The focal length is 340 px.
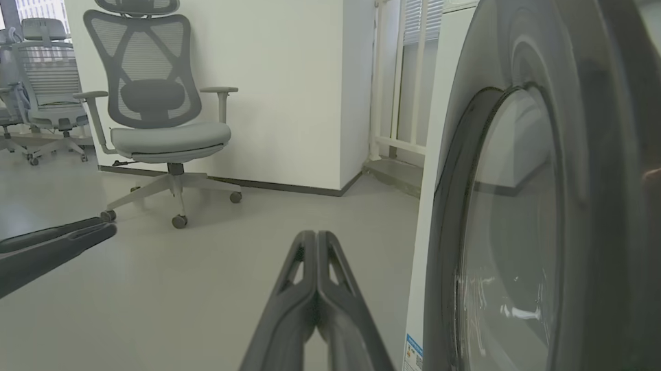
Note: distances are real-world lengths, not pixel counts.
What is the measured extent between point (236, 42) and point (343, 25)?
0.595 metres

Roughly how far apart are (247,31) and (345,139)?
0.784 m

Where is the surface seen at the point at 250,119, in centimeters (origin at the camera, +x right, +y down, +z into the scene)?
(-46.5, -38.0, 192.1)

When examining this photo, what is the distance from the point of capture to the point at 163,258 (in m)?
1.230

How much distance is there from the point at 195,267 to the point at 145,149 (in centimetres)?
65.6

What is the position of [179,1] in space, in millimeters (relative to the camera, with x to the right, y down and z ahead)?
(-838, -1024, 1793)

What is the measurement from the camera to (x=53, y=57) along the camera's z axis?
2842 mm

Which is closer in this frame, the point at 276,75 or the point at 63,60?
the point at 276,75

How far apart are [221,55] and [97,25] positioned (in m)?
0.629

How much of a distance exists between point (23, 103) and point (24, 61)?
1.256ft

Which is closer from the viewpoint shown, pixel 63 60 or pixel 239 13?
pixel 239 13

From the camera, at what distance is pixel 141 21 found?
5.580ft

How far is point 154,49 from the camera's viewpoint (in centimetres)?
176.1

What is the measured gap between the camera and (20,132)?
3321 millimetres

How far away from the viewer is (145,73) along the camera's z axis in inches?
69.59

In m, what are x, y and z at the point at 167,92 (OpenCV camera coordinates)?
(-0.921, -0.529, 1.836)

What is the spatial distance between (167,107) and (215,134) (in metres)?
0.507

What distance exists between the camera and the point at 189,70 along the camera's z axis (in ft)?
6.151

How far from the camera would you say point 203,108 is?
195.5cm

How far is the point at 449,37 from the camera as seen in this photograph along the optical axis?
464 millimetres
